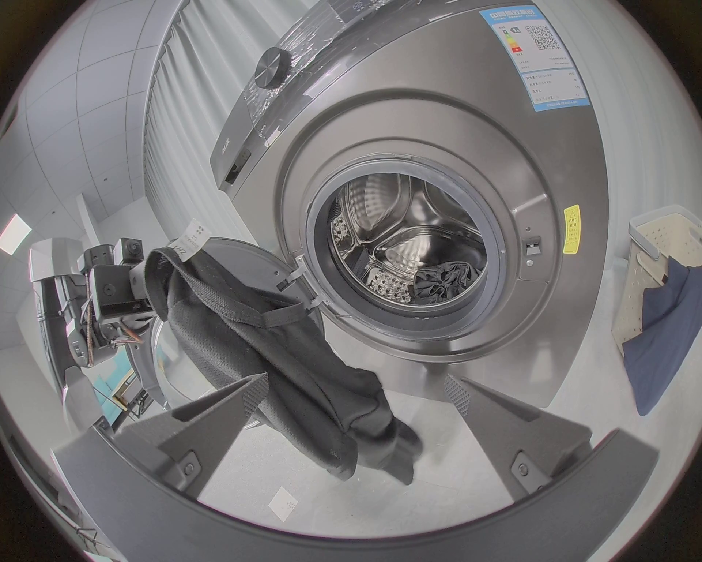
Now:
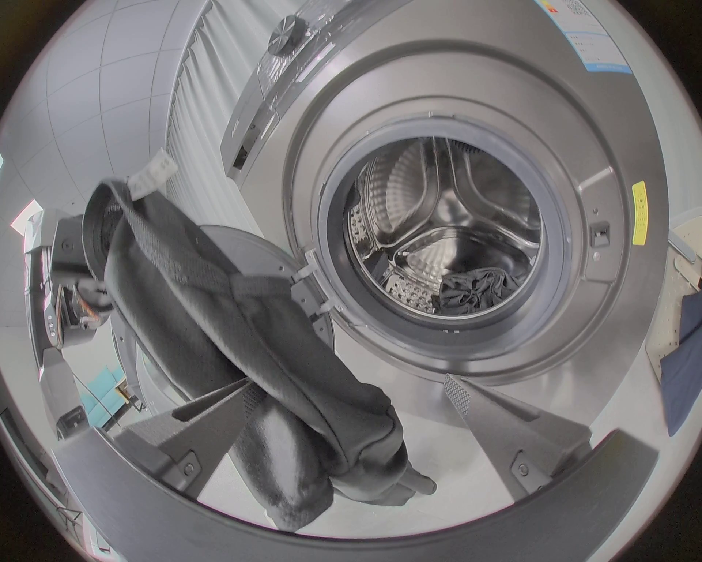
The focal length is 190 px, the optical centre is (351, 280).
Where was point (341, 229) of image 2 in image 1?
[325, 237]
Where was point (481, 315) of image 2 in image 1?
[444, 304]
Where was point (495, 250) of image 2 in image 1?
[463, 245]
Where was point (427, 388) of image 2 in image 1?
[411, 369]
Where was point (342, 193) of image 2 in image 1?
[325, 208]
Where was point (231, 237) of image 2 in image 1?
[231, 248]
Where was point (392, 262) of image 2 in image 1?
[372, 257]
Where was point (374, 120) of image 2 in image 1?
[350, 155]
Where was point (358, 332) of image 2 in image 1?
[344, 322]
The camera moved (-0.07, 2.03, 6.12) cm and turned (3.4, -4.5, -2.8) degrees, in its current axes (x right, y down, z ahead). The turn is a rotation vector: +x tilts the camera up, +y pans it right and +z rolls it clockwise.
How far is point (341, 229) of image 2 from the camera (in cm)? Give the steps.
Match in image 1: (325, 237)
Lens distortion: small
With the camera's turn undone = (325, 237) rotated by (-3.4, 4.5, 2.8) degrees = (342, 248)
Disparity in y = 248 - 229 = 19 px
Pixels from centre = 248 - 280 = -32 px
Depth = (focal length * move down - pixels from centre * move ahead) / disparity = (190 * 2.03 - (-32) * 6.12) / 19 = (385.7 - (-195.84)) / 19 = 581.54 / 19 = 30.6 cm
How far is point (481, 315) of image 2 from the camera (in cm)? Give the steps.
Match in image 1: (444, 304)
Lens distortion: too large to triangulate
Estimated depth ~ 27.7 cm
